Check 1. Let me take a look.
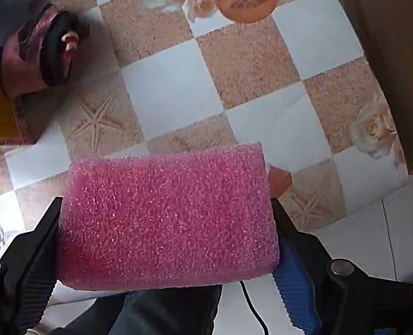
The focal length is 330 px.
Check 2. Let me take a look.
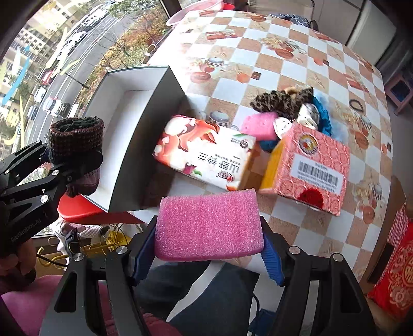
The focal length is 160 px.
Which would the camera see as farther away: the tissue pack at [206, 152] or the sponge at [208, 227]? the tissue pack
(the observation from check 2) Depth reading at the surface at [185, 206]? 10.4 centimeters
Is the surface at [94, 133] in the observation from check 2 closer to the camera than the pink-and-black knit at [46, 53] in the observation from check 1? yes
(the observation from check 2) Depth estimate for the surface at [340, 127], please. 25.4 centimeters
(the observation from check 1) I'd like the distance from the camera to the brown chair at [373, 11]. 34.5 centimeters
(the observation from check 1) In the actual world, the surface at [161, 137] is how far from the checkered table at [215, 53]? 7.9 centimeters
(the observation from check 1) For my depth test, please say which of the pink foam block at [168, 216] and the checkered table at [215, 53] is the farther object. the checkered table
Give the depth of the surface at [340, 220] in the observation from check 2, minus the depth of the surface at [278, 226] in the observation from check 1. 13.6 centimeters
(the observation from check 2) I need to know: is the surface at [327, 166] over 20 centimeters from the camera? no
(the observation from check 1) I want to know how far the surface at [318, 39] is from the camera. 23.9 centimeters
